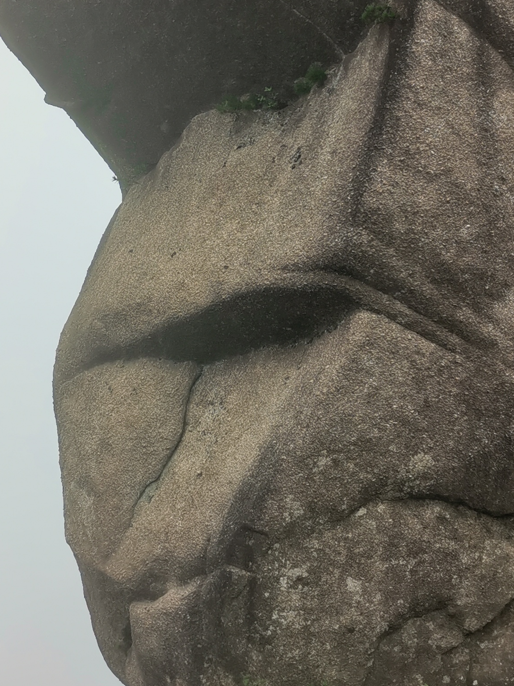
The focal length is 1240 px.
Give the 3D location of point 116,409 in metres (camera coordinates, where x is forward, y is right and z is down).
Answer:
(16.12, -1.76, 0.81)

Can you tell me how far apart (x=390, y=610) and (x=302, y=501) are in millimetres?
1375

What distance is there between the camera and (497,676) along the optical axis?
12986mm

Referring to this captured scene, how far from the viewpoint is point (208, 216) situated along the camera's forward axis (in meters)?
15.2

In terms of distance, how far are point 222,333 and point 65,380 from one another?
139 inches

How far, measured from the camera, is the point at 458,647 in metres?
13.0

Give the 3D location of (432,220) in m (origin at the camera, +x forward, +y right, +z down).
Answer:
(13.14, 1.87, -1.30)

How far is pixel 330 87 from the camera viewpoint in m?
14.3

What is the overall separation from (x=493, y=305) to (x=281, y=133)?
3.43 meters

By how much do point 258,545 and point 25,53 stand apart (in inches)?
314

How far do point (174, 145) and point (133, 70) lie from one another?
3.81ft

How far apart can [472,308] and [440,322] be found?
381mm

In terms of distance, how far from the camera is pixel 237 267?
14.2 metres

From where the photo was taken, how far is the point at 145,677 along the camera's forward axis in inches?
587

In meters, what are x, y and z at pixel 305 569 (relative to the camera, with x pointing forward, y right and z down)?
(12.95, 0.51, 2.24)

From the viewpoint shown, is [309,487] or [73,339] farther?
[73,339]

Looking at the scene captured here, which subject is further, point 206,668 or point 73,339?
point 73,339

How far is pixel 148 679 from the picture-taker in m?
14.8

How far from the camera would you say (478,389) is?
43.0 feet

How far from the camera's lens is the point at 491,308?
13.3 m

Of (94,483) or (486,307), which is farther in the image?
(94,483)
